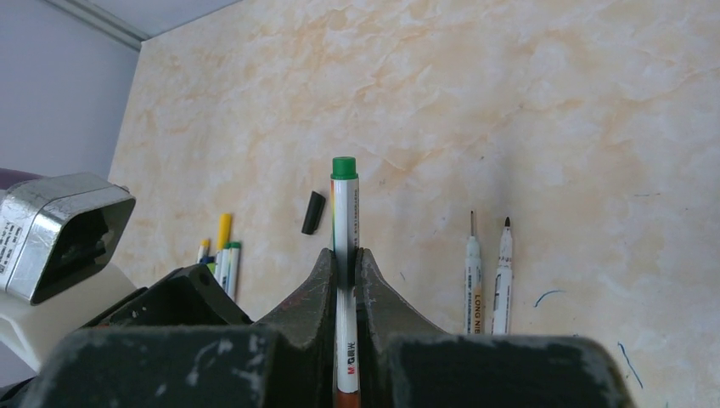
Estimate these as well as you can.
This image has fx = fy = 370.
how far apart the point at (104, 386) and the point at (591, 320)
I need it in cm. 25.7 cm
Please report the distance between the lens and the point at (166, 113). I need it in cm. 56.1 cm
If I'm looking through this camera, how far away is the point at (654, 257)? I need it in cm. 21.1 cm
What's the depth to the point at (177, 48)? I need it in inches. 23.2 in
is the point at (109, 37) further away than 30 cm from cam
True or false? true
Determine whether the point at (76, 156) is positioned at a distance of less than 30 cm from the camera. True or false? false
